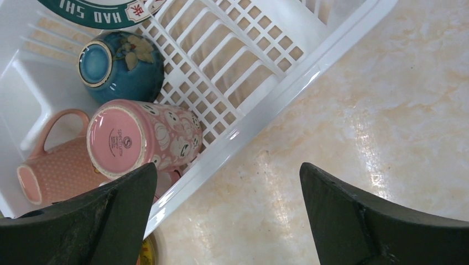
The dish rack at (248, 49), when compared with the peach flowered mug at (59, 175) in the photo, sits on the right.
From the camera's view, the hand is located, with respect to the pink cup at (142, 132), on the right.
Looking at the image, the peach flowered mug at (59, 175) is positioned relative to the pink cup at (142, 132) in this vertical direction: down.
